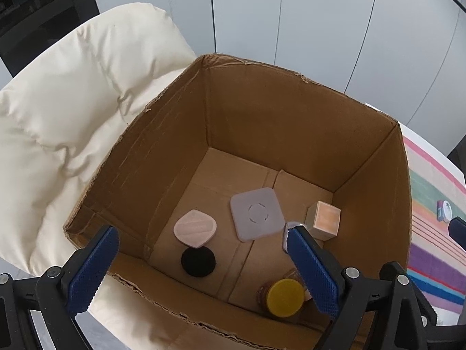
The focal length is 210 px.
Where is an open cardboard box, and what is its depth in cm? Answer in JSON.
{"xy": [272, 115], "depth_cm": 29.7}
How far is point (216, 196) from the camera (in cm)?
38.3
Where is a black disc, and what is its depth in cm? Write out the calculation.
Pixel: (197, 261)
Opposite edges: (180, 263), (216, 261)
Apparent span = √((216 - 180)² + (263 - 261)²) = 36 px
Real span ≈ 5.7 cm
Distance = focal length × real span / apparent span = 210 × 5.7 / 36 = 33.2 cm
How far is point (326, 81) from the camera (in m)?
1.00
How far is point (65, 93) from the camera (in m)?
0.25
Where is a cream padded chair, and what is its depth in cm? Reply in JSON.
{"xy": [43, 143], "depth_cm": 24.0}
